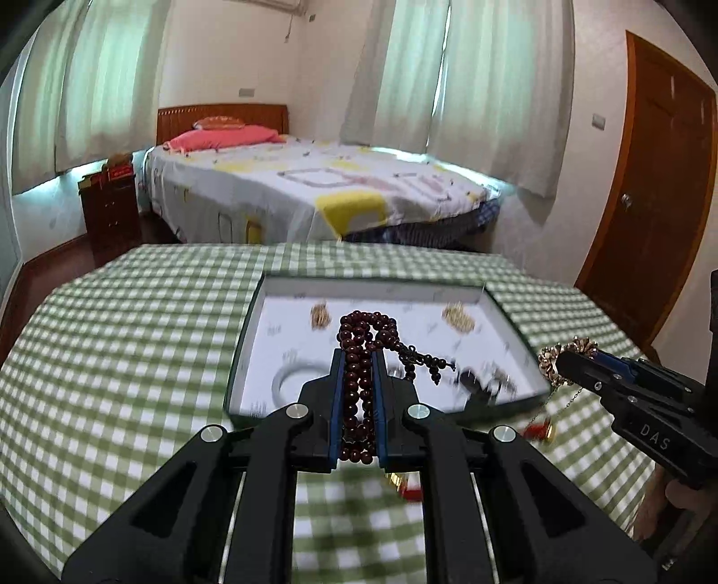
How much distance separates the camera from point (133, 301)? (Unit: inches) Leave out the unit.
12.0
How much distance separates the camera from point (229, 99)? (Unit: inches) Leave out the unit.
74.8
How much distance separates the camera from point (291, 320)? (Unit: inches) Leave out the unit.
12.9
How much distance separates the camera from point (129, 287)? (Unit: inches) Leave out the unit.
12.9
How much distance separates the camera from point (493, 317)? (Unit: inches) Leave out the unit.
14.5
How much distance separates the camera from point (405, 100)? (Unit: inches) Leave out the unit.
62.4
